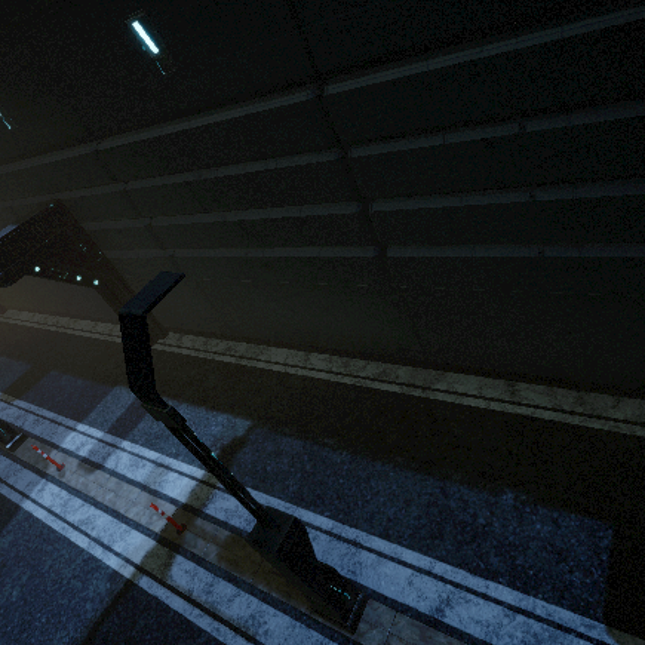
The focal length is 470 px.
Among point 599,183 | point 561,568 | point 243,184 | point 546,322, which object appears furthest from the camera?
point 243,184

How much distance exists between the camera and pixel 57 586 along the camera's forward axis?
980 centimetres

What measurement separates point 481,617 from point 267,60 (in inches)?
326

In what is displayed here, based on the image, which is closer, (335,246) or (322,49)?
(322,49)

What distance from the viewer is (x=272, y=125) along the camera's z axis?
730cm

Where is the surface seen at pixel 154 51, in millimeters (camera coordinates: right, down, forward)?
(-2649, -4353, 7578)

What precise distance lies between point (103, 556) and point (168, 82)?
29.5 ft

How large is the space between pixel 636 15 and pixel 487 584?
23.1 feet

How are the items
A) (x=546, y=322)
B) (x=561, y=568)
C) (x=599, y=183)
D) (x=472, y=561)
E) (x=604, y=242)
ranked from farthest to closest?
1. (x=546, y=322)
2. (x=472, y=561)
3. (x=561, y=568)
4. (x=604, y=242)
5. (x=599, y=183)

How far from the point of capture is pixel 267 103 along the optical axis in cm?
712

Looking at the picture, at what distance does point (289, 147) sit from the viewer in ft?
24.4

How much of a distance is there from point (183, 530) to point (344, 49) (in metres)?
8.77

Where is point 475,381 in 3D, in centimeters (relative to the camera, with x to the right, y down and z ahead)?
(304, 115, 921)

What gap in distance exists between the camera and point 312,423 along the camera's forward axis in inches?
401

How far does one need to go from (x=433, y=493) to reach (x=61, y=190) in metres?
11.3

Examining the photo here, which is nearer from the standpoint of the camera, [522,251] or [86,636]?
[522,251]

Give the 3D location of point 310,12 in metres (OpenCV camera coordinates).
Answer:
(-0.14, -3.99, 5.93)

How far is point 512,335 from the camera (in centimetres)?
824

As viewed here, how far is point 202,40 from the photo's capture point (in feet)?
23.2

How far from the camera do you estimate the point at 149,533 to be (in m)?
9.86

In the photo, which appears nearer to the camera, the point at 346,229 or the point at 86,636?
the point at 346,229

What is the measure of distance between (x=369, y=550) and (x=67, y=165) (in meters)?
10.4

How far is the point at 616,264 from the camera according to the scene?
604 cm
